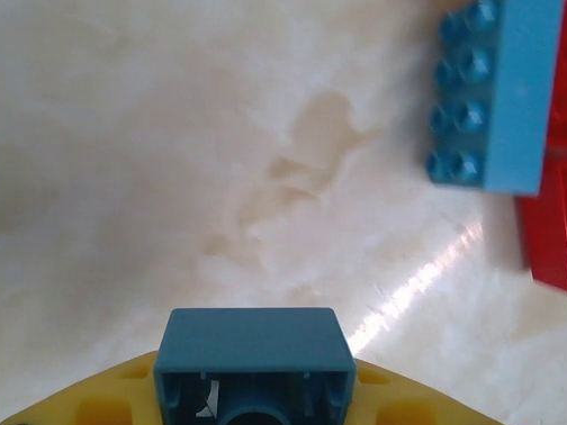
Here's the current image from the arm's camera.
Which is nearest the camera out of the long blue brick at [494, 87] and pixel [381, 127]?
long blue brick at [494, 87]
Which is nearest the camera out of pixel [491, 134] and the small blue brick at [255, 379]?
small blue brick at [255, 379]
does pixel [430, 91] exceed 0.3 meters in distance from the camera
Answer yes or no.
No.
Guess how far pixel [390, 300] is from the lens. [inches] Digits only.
6.9
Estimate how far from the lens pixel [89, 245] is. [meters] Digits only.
0.152
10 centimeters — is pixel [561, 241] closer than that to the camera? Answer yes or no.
No.
